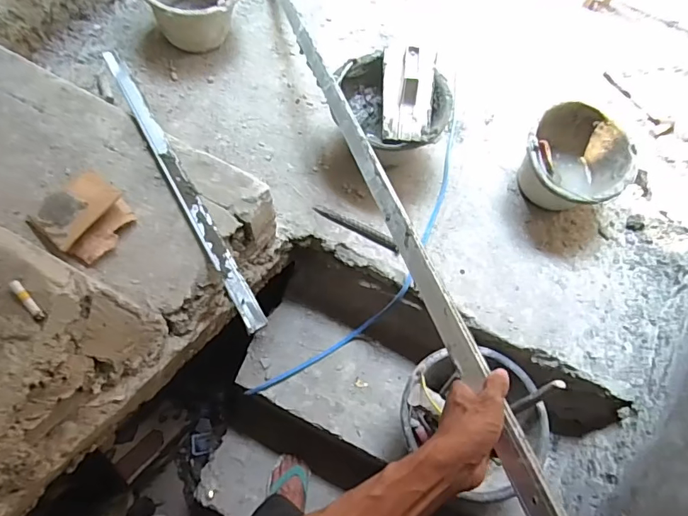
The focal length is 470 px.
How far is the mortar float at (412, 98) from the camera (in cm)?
96.7
